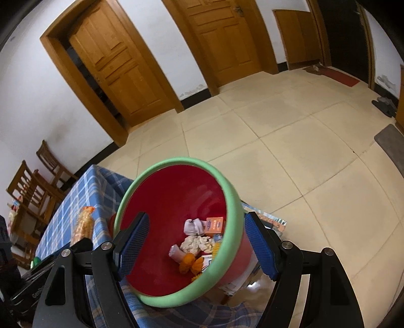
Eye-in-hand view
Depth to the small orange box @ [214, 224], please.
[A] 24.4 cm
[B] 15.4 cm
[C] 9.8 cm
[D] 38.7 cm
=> [D]
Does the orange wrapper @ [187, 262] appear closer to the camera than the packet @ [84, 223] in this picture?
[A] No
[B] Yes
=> [A]
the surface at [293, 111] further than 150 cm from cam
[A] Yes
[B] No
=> [B]
